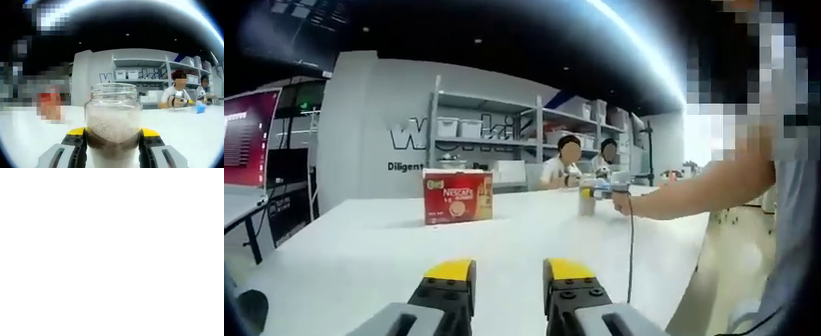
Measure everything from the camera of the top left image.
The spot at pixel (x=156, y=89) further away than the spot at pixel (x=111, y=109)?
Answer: yes
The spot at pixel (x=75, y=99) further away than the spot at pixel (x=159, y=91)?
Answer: yes
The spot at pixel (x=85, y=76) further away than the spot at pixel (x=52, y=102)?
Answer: yes
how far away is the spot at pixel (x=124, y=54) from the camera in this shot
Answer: approx. 2.58 meters
